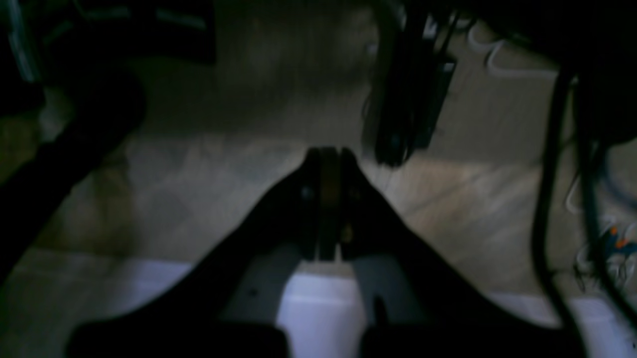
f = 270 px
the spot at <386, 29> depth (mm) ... 280
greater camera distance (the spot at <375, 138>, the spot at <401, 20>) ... spot at <375, 138>
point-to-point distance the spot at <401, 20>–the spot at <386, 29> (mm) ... 17
